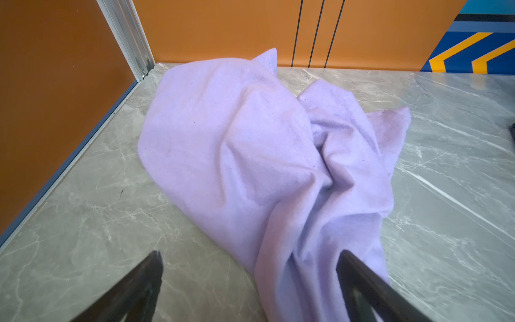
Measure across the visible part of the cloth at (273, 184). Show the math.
True size ≈ 24.2 cm
Edge pixels: (144, 166), (393, 202)
Size in pixels = √((393 − 144)² + (202 − 166)²) = 252 px
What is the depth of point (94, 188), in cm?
20.4
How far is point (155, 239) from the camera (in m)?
0.17
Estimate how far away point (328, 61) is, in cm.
39.3
